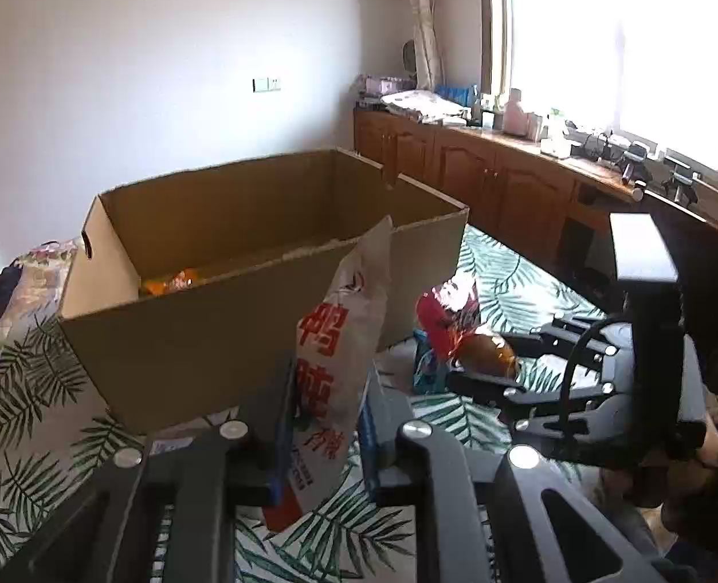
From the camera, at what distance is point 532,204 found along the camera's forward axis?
4.249 feet

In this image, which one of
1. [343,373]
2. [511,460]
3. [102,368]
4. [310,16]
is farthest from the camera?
[310,16]

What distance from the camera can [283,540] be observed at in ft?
0.573

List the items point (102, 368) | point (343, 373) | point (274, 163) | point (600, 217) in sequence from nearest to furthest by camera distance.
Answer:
1. point (343, 373)
2. point (102, 368)
3. point (274, 163)
4. point (600, 217)

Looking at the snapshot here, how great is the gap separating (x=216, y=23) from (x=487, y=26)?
1499 mm

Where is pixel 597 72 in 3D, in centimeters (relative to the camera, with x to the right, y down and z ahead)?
(119.8, -102.5, 116.6)

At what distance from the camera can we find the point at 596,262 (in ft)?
4.480

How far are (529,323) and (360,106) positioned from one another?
7.008 feet

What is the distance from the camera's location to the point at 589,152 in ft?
4.101

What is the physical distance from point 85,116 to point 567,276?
2.522 meters

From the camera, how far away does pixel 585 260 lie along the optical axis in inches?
55.49

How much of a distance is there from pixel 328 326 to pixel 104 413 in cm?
26.3

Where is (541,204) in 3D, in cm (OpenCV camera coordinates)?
(74.3, -33.7, 125.7)

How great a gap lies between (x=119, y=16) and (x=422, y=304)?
207.4 centimetres

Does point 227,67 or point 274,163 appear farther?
point 227,67

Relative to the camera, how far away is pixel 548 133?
1.371 metres

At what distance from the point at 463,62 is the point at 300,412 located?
2200 millimetres

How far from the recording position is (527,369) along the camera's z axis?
0.986 ft

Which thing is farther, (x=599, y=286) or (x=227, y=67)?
(x=227, y=67)

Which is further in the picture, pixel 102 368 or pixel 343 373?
pixel 102 368

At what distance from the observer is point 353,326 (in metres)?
0.088

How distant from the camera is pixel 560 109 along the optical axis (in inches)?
50.64

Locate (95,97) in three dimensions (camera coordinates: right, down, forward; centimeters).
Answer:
(-136.8, -101.5, 124.6)
